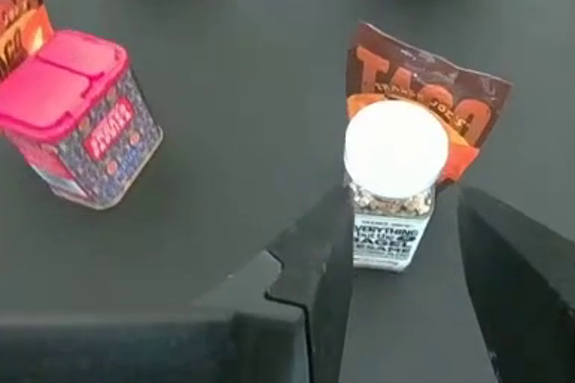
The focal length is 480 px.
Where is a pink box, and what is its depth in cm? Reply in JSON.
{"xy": [67, 109], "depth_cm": 23.5}
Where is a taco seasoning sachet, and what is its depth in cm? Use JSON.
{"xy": [395, 72], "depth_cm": 23.0}
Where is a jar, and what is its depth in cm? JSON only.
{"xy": [395, 137], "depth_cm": 21.0}
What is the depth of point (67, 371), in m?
0.035
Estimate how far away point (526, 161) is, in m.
0.337
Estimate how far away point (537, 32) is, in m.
0.417
